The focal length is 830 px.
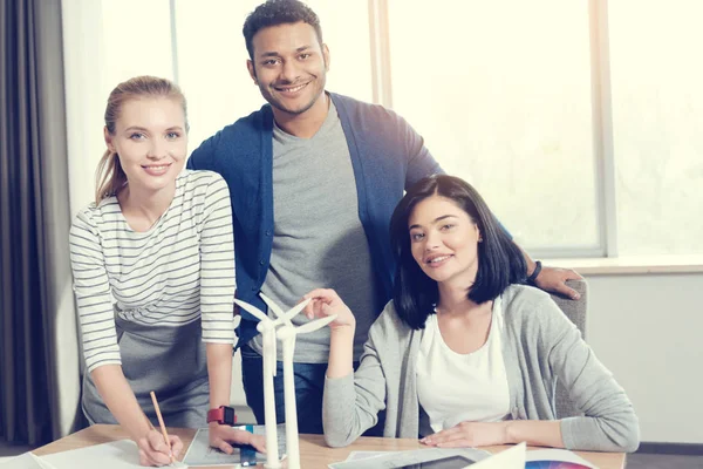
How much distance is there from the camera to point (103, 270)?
5.82ft

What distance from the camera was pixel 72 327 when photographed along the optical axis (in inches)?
144

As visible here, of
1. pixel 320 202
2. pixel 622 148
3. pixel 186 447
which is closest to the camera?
pixel 186 447

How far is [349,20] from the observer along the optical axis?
12.1 ft

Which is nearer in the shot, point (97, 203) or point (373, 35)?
point (97, 203)

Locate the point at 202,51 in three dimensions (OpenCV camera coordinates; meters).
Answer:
(-0.69, -0.85, 3.86)

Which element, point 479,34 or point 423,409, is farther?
point 479,34

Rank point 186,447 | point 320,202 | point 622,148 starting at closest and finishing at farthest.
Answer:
point 186,447 < point 320,202 < point 622,148

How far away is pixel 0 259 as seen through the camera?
3.66 meters

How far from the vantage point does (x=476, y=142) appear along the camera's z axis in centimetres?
363

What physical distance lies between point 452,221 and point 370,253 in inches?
11.6

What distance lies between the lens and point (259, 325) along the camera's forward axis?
1.42m

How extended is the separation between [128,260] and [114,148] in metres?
0.26

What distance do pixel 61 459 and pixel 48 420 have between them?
2302 mm

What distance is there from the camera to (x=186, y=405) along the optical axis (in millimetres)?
1962

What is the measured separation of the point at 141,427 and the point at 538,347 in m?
0.82

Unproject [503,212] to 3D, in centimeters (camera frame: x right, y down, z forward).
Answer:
(66, -9, 365)

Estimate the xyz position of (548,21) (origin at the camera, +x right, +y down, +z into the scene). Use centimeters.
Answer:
(83, -90, 352)

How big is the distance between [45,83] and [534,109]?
6.89 ft

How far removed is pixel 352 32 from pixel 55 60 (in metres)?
1.29

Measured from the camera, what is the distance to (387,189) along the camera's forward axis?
6.82 ft

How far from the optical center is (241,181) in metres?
2.04

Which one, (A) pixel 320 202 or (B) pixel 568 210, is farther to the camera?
(B) pixel 568 210
